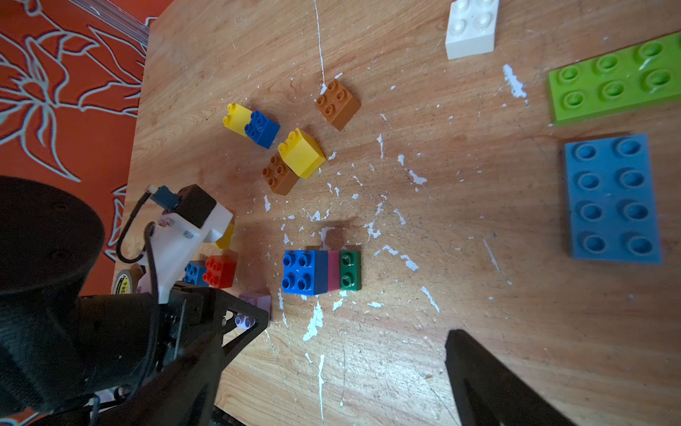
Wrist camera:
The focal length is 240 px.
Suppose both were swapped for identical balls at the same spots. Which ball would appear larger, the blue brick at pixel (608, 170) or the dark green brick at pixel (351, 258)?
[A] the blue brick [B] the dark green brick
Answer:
[A]
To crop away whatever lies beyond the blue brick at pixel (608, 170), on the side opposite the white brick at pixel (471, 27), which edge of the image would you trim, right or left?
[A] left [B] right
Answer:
[B]
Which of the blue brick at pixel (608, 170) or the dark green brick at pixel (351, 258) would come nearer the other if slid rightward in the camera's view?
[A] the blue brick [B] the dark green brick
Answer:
[B]
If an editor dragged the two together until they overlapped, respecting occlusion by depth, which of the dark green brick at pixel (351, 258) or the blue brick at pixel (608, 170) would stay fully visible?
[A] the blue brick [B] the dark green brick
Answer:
[A]
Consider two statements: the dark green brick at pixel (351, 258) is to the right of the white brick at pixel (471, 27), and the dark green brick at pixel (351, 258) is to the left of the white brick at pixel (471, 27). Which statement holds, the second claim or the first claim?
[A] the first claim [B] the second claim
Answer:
[B]
